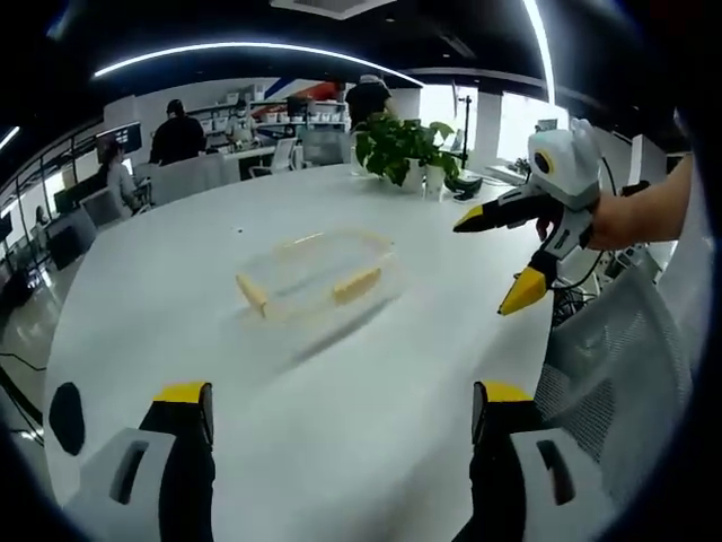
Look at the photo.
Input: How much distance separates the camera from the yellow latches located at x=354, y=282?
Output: 9.3 in.
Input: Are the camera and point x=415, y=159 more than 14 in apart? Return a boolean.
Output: True
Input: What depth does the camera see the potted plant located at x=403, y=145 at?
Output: 26.6 in.
